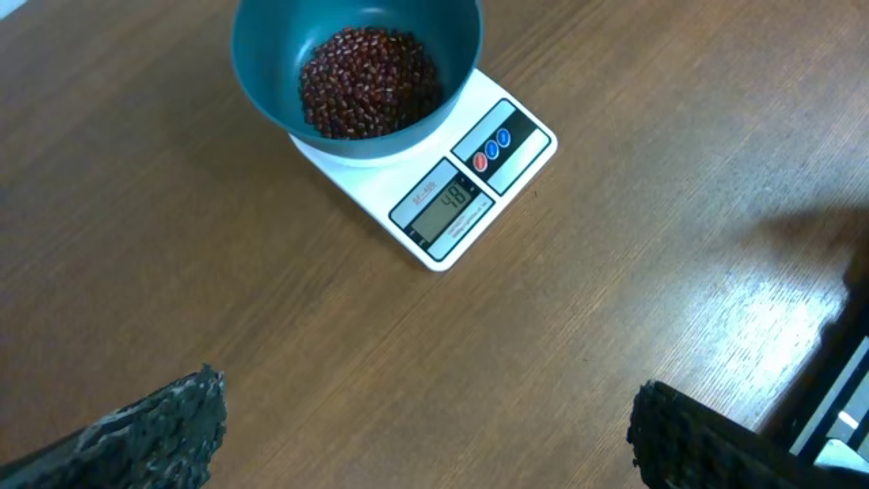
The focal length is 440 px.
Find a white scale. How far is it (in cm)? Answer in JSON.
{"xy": [436, 189], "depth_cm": 35.0}
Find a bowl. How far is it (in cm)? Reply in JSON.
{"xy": [281, 27], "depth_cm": 33.2}
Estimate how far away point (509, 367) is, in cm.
33.5
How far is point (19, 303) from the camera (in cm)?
35.3
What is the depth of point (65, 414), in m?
0.330
